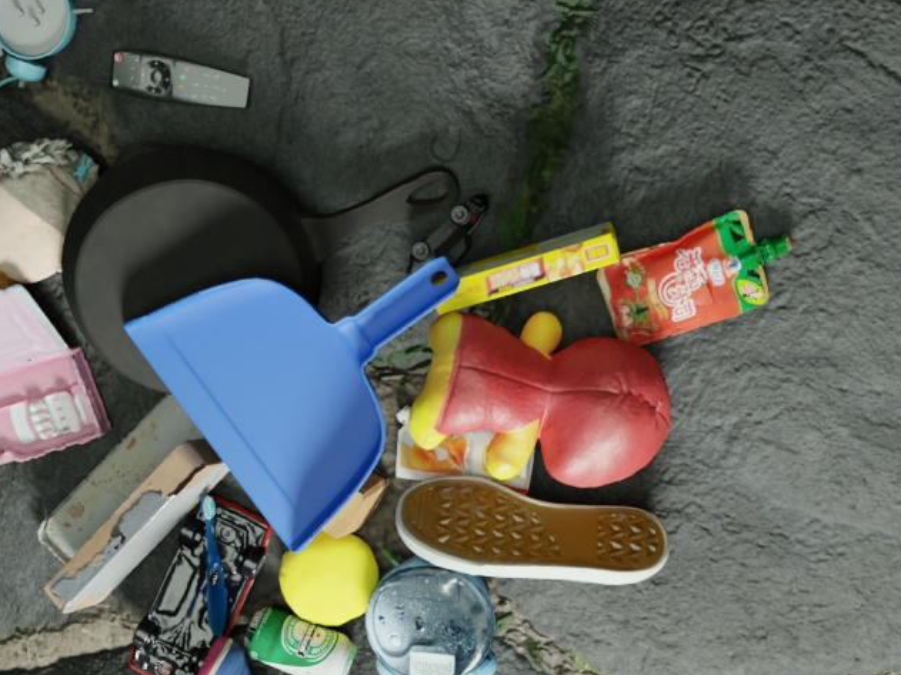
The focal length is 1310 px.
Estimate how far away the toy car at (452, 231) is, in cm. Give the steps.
Opposite edges: (408, 271), (489, 196)
Real span ≈ 9.3 cm
Span in the image = √((489 − 408)² + (271 − 196)²) = 110 px
Distance = focal length × real span / span in the image = 1310 × 9.3 / 110 = 110.8 cm
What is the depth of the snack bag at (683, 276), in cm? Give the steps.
Opposite edges: (609, 313), (792, 240)
Real span ≈ 16.2 cm
Span in the image = √((792 − 609)² + (313 − 240)²) = 197 px
Distance = focal length × real span / span in the image = 1310 × 16.2 / 197 = 107.7 cm
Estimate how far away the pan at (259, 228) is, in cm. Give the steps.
Opposite edges: (104, 361), (447, 168)
Real span ≈ 33.7 cm
Span in the image = √((447 − 104)² + (361 − 168)²) = 394 px
Distance = focal length × real span / span in the image = 1310 × 33.7 / 394 = 112.0 cm
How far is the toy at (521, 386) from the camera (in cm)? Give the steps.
Opposite edges: (428, 372), (669, 432)
Real span ≈ 20.7 cm
Span in the image = √((669 − 428)² + (432 − 372)²) = 248 px
Distance = focal length × real span / span in the image = 1310 × 20.7 / 248 = 109.3 cm
